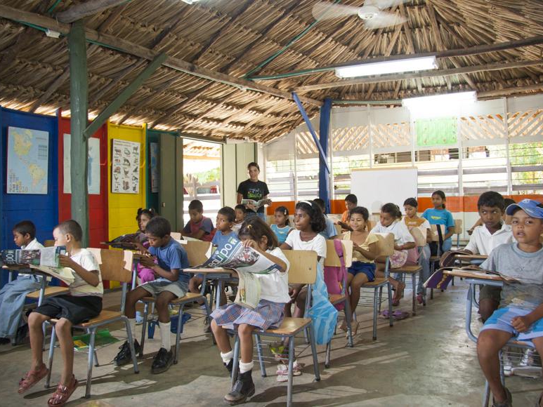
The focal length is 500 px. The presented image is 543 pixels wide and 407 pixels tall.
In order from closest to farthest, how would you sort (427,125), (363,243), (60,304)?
(60,304)
(363,243)
(427,125)

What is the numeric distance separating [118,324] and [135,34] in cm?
361

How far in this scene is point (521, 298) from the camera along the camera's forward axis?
2996 millimetres

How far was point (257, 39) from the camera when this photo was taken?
7.92m

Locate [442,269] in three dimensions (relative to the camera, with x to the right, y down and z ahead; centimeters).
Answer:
(101, 39, 299)

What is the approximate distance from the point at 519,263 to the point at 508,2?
519 cm

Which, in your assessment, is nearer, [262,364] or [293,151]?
[262,364]

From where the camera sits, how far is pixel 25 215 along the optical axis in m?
6.58

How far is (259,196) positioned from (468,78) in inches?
219

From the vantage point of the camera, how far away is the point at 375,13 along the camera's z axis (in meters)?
6.07

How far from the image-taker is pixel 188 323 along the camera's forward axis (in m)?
5.49

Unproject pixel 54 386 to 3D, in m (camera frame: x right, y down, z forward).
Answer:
(-1.58, 1.33, 3.65)

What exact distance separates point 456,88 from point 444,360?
8108mm

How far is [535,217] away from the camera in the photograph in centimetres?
292

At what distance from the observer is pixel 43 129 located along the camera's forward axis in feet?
22.2

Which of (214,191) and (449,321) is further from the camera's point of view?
(214,191)

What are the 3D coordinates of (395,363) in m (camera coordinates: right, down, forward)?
(0.98, 1.27, 3.99)

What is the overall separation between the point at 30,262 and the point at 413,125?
32.5 feet

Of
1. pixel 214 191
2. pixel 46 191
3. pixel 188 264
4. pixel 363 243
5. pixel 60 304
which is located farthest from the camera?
pixel 214 191

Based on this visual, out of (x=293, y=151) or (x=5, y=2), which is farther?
(x=293, y=151)

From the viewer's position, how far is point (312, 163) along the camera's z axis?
42.0 feet

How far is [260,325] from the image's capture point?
10.5 ft

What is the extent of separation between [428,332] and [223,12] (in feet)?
16.1
